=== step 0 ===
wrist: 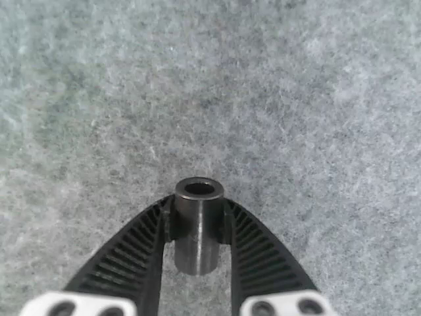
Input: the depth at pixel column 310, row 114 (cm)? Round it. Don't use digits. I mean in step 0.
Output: fourteen centimetres
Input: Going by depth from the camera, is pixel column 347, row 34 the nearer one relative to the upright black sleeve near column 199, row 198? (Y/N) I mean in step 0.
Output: N
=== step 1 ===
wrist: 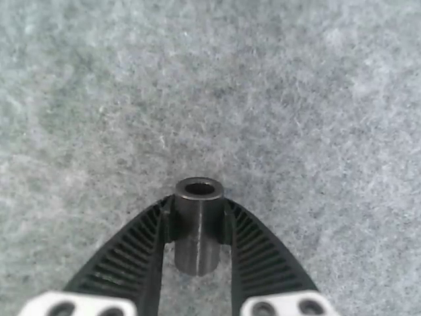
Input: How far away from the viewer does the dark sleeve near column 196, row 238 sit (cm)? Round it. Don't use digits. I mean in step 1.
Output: eleven centimetres
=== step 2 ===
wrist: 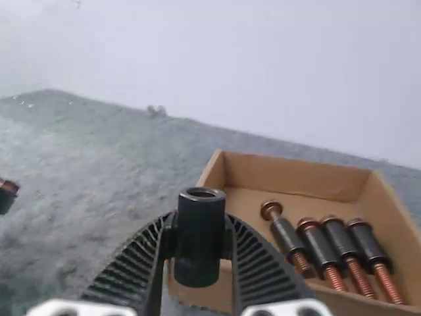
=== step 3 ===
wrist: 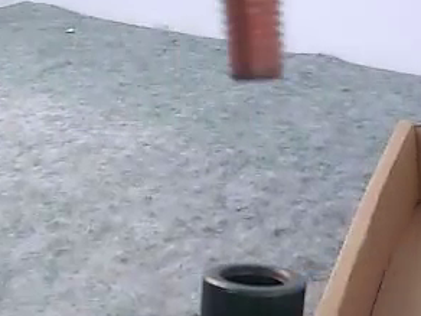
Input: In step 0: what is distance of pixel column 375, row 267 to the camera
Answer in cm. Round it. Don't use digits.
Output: fifteen centimetres
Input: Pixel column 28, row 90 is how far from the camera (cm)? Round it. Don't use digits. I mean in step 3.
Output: forty-six centimetres
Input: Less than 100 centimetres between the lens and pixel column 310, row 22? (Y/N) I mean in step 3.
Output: Y
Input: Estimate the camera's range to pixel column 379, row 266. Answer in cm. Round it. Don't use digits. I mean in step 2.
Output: twenty centimetres
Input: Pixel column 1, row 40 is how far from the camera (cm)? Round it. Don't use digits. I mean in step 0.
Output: twelve centimetres
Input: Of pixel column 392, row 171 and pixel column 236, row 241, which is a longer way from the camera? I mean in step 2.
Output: pixel column 392, row 171
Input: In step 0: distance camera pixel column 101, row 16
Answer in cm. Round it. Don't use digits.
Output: thirteen centimetres
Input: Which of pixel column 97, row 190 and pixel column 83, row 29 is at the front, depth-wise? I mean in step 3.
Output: pixel column 97, row 190
